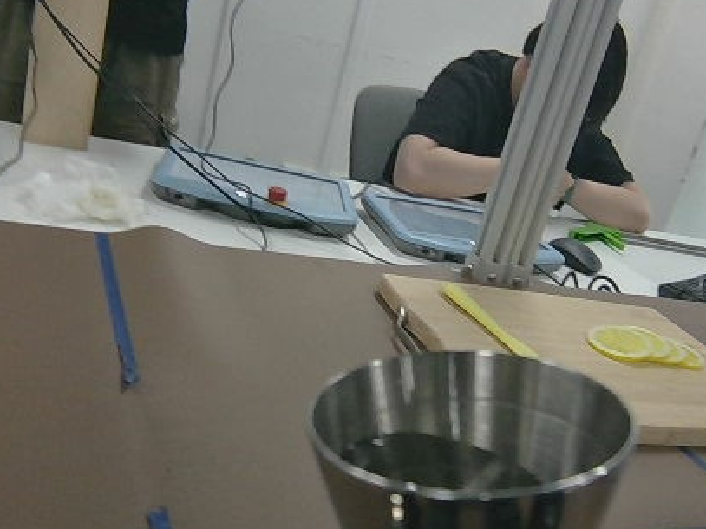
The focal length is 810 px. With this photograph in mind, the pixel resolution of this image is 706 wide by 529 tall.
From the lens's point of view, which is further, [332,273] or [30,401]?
[332,273]

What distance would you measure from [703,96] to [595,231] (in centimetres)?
122.2

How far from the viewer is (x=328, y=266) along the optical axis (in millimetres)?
774

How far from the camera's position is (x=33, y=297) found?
22.42 inches

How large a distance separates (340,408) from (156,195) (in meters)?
0.98

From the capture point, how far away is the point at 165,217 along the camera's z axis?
1.09 meters

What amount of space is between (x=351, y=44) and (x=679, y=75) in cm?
109.1

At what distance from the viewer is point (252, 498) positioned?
42.6cm

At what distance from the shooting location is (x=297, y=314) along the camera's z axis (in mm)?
655

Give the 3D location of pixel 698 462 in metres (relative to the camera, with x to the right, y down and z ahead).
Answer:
(0.258, 0.148, 0.590)

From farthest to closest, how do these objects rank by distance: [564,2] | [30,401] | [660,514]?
[564,2]
[660,514]
[30,401]

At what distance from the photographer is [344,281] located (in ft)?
2.45

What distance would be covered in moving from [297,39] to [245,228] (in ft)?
5.44

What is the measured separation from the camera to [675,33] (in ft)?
8.62

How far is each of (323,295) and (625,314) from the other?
0.33 m

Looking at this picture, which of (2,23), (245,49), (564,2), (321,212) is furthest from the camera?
(245,49)

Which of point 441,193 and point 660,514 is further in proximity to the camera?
point 441,193

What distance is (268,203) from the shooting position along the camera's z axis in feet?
3.76

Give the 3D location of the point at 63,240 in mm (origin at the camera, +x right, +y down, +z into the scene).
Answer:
(-236, -20, 674)

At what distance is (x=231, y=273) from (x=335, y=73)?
83.52 inches

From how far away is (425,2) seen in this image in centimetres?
272.1

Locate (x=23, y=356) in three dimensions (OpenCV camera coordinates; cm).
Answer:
(-19.8, 5.5, 49.9)

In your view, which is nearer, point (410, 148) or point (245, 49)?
point (410, 148)
